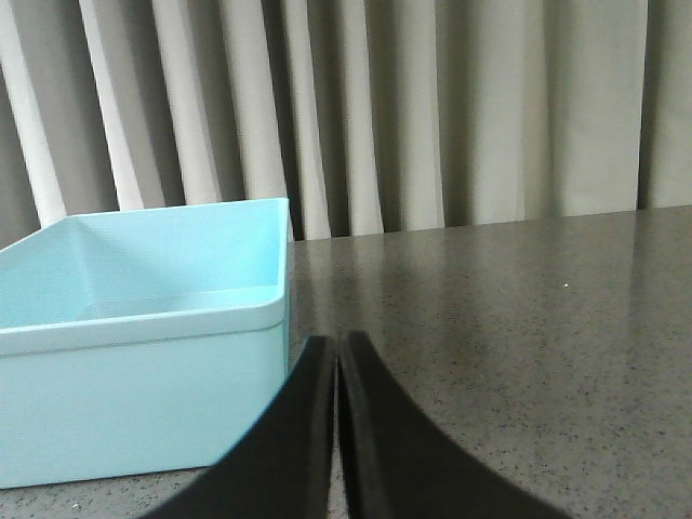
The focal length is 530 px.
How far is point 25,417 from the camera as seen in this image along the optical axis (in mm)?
289

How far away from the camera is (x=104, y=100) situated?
2.311 feet

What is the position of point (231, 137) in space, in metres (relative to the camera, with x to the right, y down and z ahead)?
(-0.168, -0.143, 0.777)

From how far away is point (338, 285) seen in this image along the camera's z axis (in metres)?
0.593

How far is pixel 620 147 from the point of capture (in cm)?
76.4

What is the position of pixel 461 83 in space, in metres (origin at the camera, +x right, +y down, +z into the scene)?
(0.163, -0.216, 0.758)

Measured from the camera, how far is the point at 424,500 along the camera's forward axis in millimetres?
61

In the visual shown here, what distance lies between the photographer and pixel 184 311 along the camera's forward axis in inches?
11.05

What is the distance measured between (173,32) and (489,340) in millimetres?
544

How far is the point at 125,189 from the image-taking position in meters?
0.748

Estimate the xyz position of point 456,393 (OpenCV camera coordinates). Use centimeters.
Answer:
(7.7, 11.0, 37.2)

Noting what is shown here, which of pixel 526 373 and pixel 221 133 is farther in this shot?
pixel 221 133

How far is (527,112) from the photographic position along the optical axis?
744 millimetres

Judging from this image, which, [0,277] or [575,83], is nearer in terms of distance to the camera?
[0,277]

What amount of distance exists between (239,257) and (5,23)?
42.6 cm

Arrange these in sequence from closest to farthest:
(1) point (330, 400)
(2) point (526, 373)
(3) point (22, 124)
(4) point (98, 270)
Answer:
(1) point (330, 400), (2) point (526, 373), (4) point (98, 270), (3) point (22, 124)

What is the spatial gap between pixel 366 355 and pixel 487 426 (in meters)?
0.265

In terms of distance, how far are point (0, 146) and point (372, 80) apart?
52.6 centimetres

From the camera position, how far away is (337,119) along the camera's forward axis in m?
0.763

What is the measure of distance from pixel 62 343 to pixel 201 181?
49.5 cm

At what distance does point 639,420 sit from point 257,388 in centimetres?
23.2

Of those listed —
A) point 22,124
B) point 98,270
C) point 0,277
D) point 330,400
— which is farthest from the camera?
point 22,124

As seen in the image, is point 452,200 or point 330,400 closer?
point 330,400
